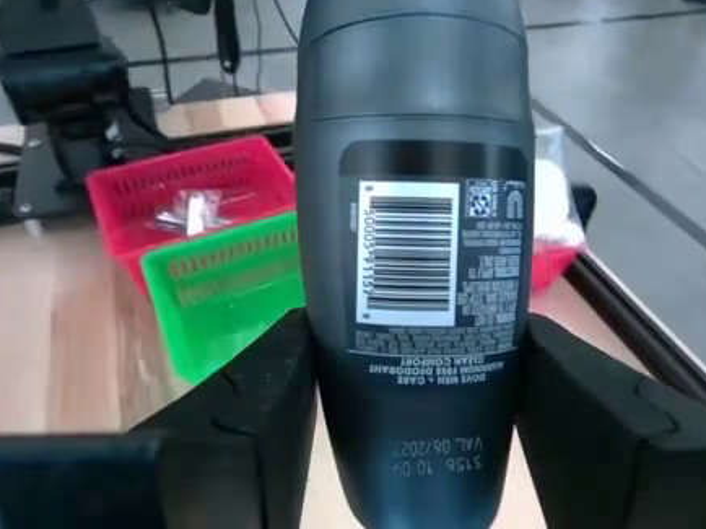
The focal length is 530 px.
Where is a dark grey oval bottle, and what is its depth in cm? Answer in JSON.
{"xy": [415, 121], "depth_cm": 8.0}
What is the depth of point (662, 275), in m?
1.791
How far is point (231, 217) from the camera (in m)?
0.479
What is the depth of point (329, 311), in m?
0.088
